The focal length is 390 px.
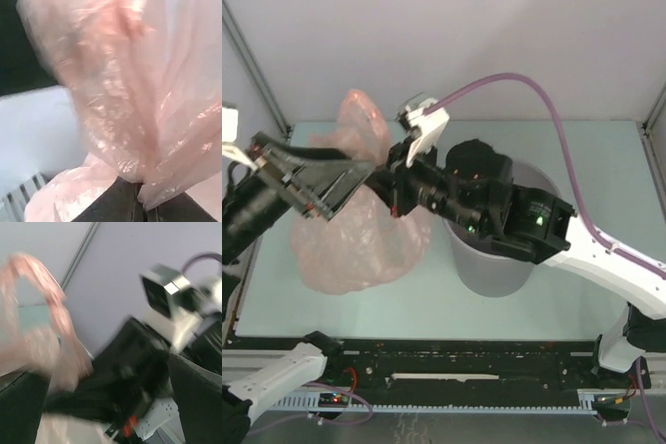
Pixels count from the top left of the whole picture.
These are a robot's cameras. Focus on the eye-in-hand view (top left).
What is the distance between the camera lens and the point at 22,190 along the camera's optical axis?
2.569ft

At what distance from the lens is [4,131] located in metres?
0.698

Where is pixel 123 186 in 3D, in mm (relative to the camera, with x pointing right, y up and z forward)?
(4, -21, 104)

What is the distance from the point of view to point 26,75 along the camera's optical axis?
134 millimetres

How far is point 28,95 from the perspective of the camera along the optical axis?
675 mm

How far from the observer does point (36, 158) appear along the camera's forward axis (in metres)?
0.774

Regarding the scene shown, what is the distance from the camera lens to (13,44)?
132mm

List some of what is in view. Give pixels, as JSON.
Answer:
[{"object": "bag", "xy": [196, 81]}]

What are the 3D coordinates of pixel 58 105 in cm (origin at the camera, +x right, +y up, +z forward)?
(-9.4, 1.0, 71.8)

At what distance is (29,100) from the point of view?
682 mm

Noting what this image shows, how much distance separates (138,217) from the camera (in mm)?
84
